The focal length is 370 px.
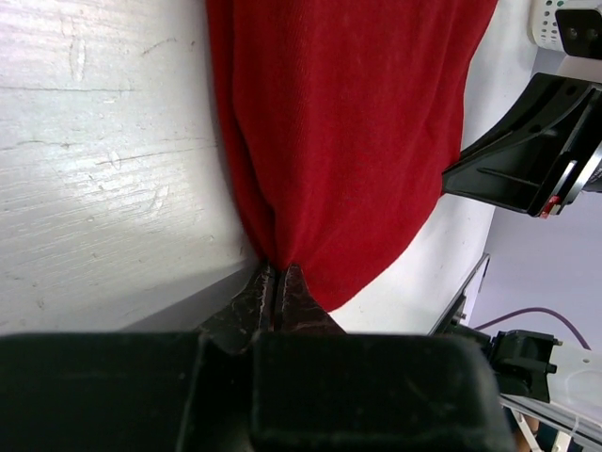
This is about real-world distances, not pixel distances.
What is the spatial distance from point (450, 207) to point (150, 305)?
34.6 cm

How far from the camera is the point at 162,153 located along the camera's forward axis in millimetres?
101

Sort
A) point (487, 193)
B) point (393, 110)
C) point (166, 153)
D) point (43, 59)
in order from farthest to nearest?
point (487, 193), point (393, 110), point (166, 153), point (43, 59)

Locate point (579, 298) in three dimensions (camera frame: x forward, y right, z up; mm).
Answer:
(706, 553, -134)

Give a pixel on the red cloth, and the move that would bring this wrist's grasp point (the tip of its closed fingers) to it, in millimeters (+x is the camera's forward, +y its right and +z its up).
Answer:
[348,123], offset (4, 28, 61)

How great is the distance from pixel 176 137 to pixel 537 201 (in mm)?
291

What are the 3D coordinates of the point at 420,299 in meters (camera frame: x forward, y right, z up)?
(0.398, 0.137, -0.076)

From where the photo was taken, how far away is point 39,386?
3.2 centimetres

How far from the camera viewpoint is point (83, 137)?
0.273 feet

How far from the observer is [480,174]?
11.38 inches

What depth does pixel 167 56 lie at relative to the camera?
0.09m

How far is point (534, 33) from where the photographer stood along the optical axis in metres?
0.47

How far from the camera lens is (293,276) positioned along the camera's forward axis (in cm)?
12.5

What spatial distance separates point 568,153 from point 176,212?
0.29 metres

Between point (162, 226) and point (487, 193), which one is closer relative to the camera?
point (162, 226)

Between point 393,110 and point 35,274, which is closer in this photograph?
point 35,274

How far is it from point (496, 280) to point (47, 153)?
0.87m

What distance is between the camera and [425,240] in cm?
34.4
